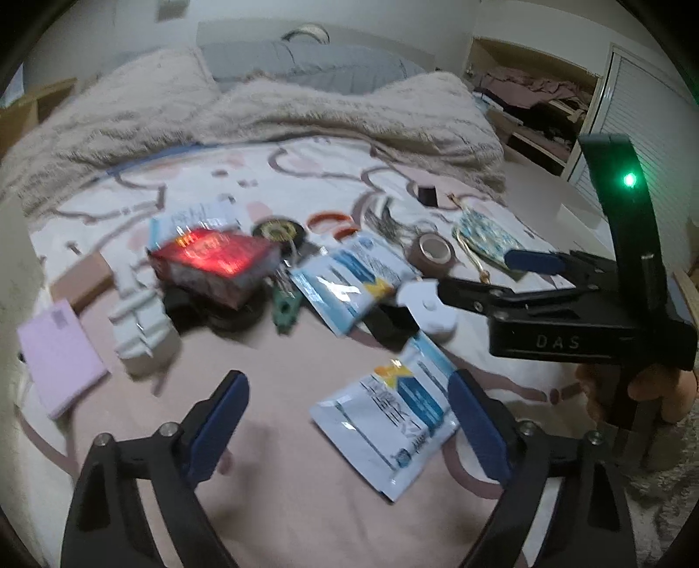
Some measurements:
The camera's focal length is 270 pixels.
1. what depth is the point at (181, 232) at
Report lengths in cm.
approximately 22.3cm
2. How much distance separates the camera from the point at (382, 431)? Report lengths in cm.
approximately 13.5cm
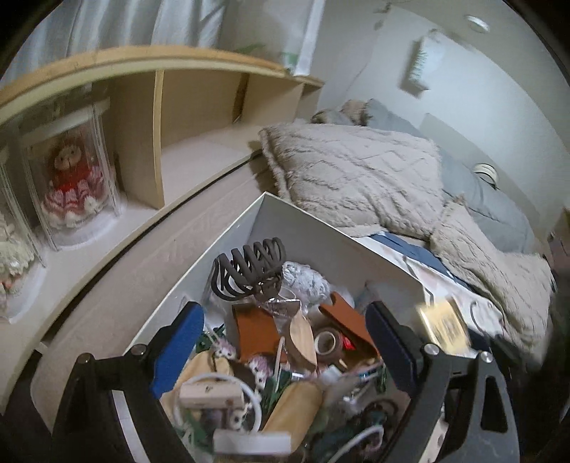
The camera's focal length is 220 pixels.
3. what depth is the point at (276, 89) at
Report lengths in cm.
approximately 73.2cm
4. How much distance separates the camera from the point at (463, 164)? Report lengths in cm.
approximately 69.8cm
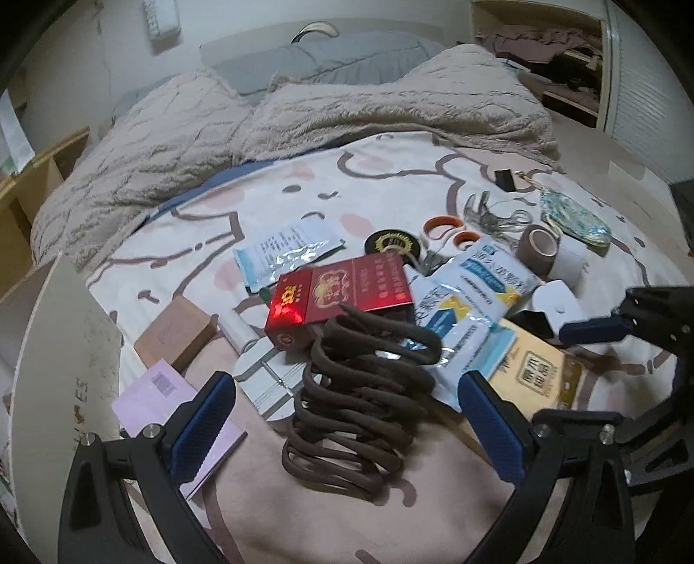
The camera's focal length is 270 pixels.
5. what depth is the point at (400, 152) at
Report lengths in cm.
approximately 35.8cm
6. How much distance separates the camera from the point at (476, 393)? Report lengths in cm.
approximately 9.0cm
